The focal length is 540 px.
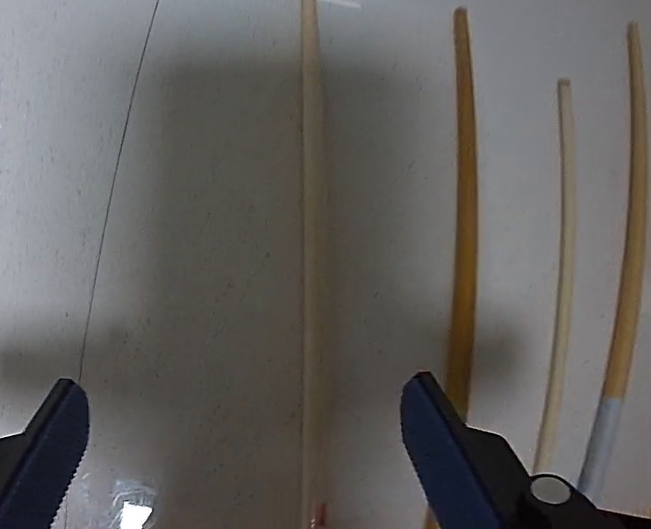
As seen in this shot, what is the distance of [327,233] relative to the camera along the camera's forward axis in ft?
0.51

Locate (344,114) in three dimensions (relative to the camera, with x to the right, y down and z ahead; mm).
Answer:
(7, -46, 164)

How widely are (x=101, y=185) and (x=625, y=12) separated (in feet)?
0.77

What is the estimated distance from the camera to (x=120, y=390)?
13.8 cm

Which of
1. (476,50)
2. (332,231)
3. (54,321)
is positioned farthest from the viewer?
(476,50)

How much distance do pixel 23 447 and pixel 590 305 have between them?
0.566 ft

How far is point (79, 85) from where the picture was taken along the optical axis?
0.486ft

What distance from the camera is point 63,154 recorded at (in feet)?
0.47

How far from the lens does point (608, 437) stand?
0.17 m

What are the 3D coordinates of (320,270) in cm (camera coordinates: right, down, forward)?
(-0.1, 0.2, 15.5)

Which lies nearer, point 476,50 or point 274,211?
point 274,211

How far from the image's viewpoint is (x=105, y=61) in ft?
0.49

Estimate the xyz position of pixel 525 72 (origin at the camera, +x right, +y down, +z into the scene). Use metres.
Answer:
(0.076, -0.069, 0.182)

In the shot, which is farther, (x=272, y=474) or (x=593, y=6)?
(x=593, y=6)

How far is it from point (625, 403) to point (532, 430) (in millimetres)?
43

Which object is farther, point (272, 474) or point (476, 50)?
point (476, 50)

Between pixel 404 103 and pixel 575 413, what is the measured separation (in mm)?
118

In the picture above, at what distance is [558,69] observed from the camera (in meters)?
0.19

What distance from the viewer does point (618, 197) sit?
0.598 feet

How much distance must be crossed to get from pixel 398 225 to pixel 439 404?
0.07 m

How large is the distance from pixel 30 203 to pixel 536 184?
16.3 centimetres

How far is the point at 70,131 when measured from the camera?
0.477ft

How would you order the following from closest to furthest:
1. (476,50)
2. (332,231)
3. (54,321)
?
(54,321), (332,231), (476,50)
